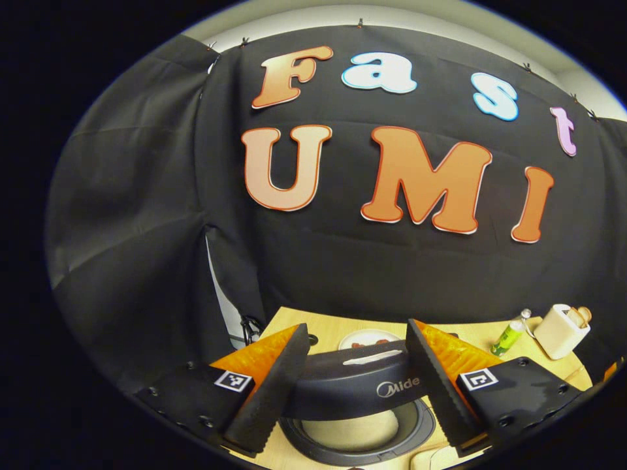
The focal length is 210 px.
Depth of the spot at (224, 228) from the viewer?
31.6in
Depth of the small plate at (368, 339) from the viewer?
20.8in
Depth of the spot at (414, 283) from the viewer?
23.6in
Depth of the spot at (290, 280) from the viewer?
30.3in
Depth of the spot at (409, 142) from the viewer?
18.5in
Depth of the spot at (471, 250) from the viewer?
20.1in
